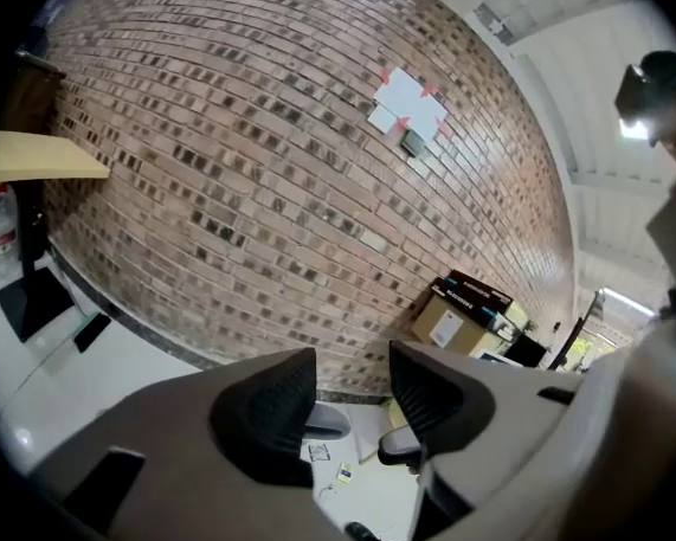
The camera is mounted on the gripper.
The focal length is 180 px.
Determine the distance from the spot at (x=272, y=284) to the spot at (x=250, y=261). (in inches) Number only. 5.0
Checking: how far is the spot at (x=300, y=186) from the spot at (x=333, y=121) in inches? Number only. 10.5
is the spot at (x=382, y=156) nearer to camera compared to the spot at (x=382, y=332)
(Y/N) Y.
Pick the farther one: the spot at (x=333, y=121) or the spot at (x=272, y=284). spot at (x=272, y=284)
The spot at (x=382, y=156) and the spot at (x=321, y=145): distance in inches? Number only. 9.2
